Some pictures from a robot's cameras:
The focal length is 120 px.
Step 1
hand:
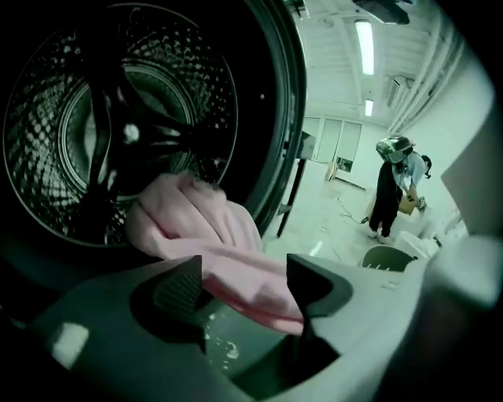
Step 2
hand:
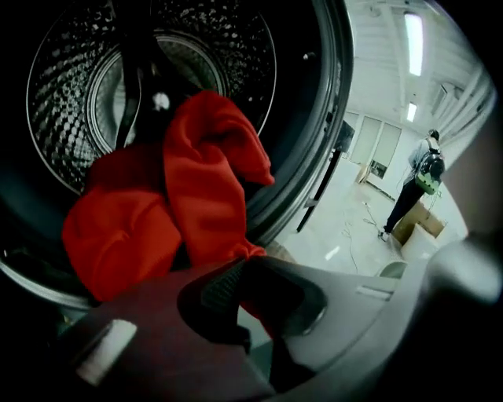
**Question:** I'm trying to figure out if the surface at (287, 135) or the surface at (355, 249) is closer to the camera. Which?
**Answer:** The surface at (287, 135)

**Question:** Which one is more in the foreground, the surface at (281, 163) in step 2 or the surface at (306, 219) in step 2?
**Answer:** The surface at (281, 163) in step 2

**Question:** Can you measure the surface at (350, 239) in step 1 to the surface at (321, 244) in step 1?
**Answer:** 0.510 m

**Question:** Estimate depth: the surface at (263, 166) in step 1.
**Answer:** 0.194 m

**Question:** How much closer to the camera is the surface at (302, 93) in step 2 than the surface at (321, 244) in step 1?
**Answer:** 0.917 m

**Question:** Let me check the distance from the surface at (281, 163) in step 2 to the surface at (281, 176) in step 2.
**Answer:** 0.020 m

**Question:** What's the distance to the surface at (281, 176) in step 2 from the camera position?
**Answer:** 0.176 m

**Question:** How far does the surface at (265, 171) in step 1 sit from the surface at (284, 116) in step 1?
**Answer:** 0.098 m

